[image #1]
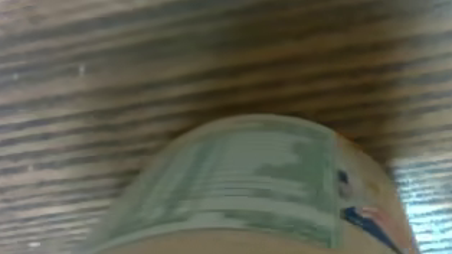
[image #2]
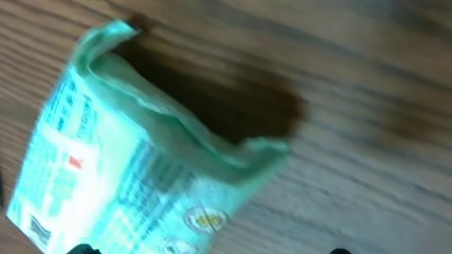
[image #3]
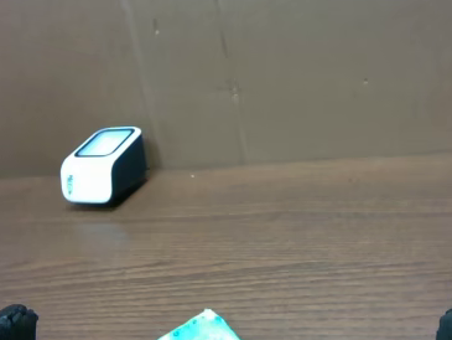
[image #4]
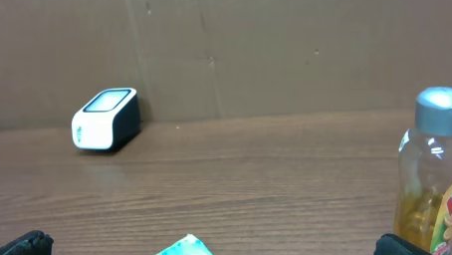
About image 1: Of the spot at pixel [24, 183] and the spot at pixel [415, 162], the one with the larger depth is the spot at pixel [24, 183].
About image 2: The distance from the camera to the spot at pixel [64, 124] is 4.6 inches.
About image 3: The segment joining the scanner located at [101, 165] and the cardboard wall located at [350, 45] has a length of 14.8 inches.
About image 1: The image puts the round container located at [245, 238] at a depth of 2.4 inches.
